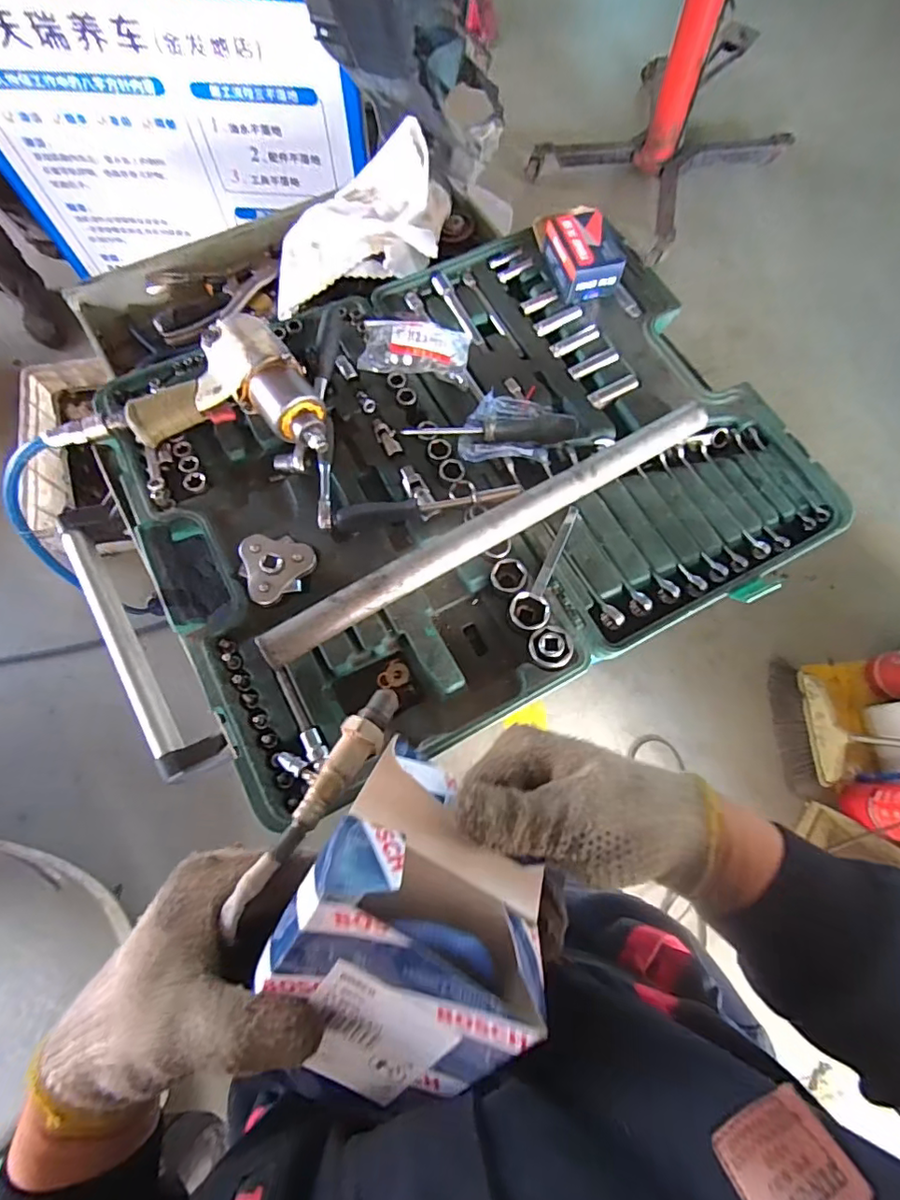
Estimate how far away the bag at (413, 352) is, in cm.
63.7
